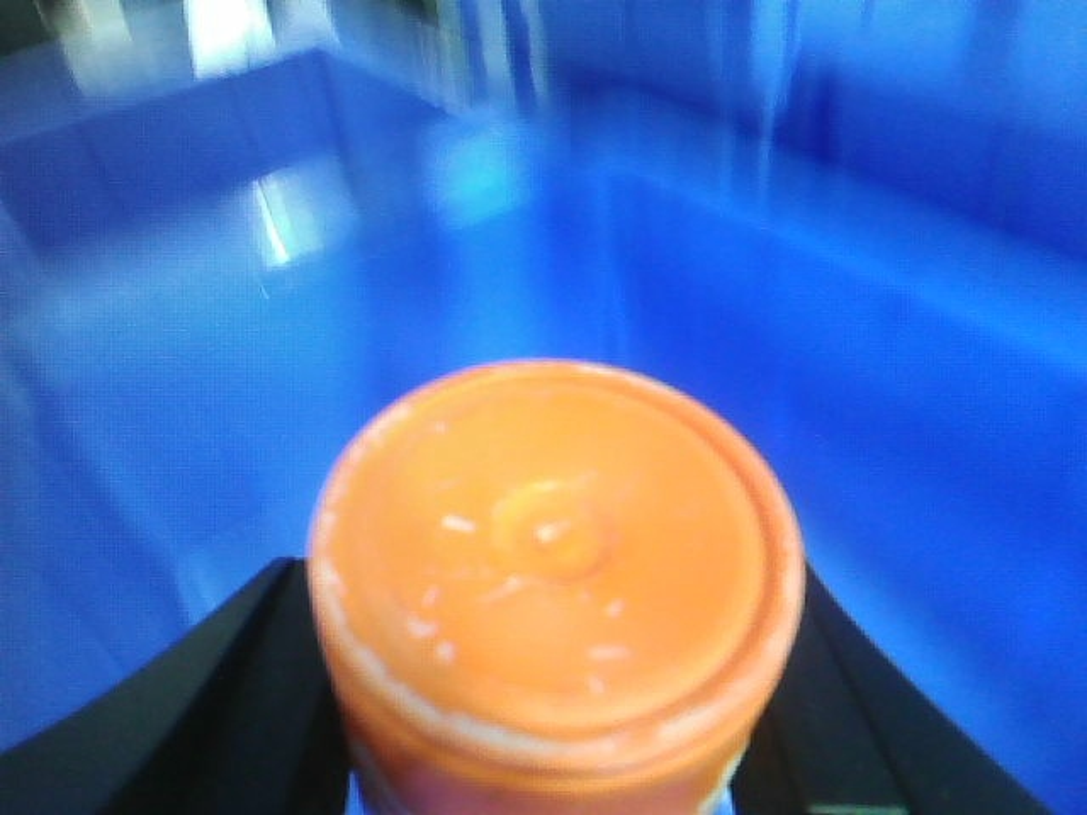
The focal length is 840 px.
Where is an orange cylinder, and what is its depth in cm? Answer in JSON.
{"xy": [556, 559], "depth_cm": 8.5}
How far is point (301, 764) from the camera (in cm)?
7.7
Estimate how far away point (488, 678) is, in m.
0.076
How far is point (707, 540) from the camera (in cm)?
8.6
